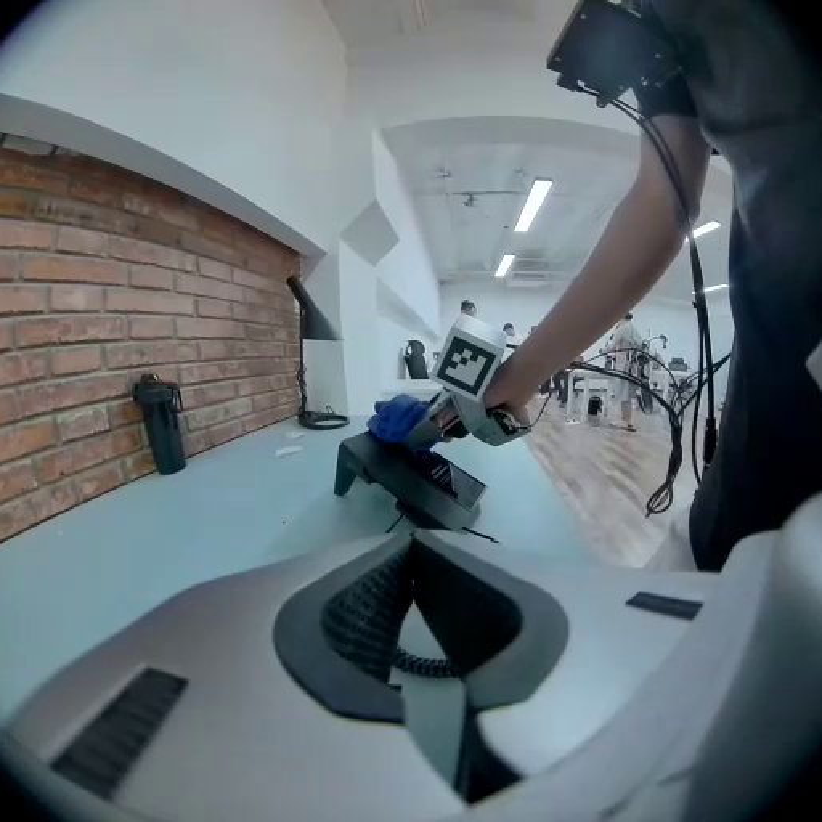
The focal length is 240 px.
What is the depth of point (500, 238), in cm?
388.2
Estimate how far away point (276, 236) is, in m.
0.674
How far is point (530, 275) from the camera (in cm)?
488.9
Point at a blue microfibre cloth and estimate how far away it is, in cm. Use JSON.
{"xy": [397, 415], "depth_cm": 34.1}
